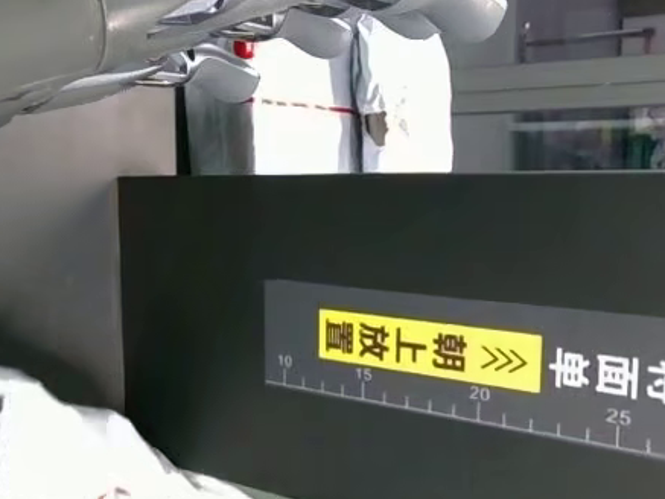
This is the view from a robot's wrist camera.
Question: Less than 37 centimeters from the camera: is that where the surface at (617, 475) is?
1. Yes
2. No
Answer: 1

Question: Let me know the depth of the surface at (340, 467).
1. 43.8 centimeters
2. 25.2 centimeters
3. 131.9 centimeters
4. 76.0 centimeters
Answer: 2

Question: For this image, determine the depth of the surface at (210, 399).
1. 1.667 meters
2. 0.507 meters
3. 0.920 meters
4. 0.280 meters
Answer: 4

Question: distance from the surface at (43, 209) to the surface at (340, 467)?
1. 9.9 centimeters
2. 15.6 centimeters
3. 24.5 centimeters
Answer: 2

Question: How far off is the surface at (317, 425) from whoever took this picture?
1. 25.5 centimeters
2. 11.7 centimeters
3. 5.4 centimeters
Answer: 1

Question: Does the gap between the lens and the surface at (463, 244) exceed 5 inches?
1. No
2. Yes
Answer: 2

